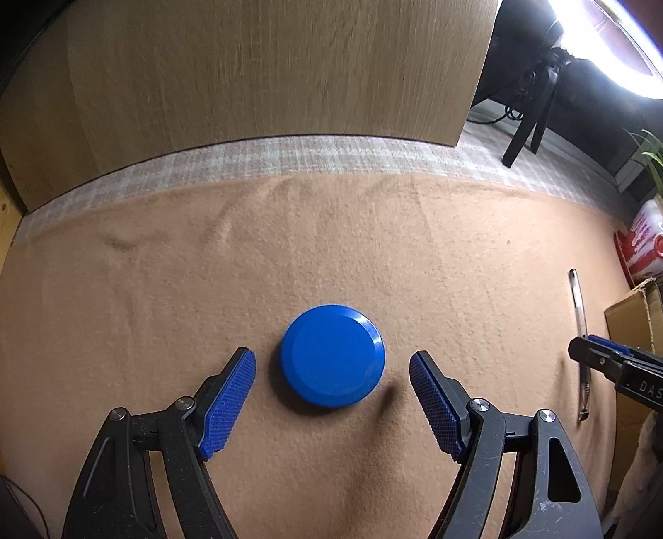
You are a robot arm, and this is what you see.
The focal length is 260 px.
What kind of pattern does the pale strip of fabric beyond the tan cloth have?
A checked or plaid pattern

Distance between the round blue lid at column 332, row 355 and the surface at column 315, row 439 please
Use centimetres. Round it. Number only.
4

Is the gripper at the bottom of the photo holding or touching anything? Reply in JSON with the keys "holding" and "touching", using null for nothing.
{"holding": null, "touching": null}

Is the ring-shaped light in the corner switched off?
No, it's lit

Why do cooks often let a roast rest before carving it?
Resting helps the meat keep more of its juices when it is cut.

